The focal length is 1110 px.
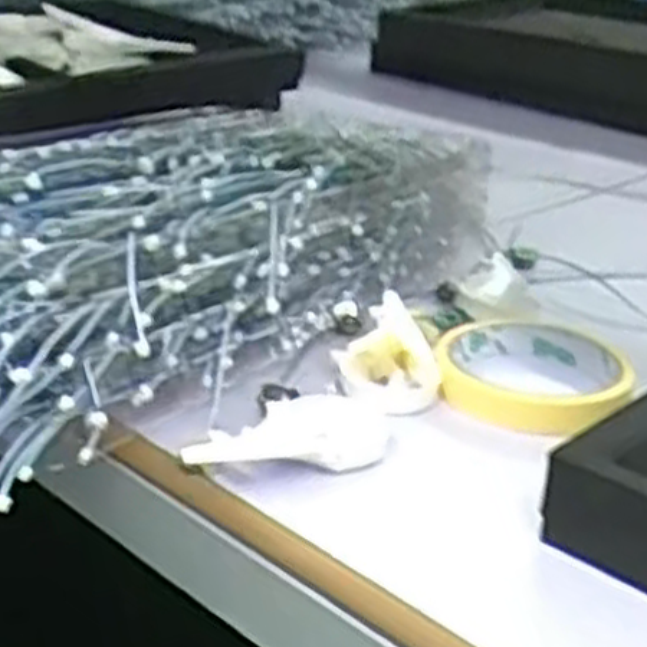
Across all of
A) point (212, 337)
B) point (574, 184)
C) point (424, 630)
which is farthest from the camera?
point (574, 184)

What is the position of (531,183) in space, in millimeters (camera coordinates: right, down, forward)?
(148, -99, 799)

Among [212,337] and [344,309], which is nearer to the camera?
[212,337]

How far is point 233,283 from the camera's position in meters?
0.480

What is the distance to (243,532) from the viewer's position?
413 mm

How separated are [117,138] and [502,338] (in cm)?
24.9

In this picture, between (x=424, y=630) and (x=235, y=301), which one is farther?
(x=235, y=301)

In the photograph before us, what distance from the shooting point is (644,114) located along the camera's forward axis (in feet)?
3.100

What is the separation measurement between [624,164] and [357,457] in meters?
0.515

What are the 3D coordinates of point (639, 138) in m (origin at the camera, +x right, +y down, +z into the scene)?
(0.257, -0.150, 0.920)

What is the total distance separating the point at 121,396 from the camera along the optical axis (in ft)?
1.435

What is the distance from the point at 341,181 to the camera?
1.819ft

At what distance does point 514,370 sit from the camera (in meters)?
0.548

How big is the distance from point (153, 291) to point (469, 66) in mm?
626

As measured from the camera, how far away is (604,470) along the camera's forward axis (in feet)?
1.238

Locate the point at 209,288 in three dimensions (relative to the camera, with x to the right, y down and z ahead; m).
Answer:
(-0.049, -0.015, 0.478)

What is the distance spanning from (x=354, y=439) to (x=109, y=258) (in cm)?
12.1

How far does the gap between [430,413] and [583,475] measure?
11.5cm

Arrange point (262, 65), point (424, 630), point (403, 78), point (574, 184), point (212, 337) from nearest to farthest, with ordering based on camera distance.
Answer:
point (424, 630), point (212, 337), point (574, 184), point (262, 65), point (403, 78)

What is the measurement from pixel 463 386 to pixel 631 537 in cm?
13.1

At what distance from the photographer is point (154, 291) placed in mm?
442

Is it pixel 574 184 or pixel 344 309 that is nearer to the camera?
pixel 344 309

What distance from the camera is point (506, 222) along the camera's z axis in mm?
729
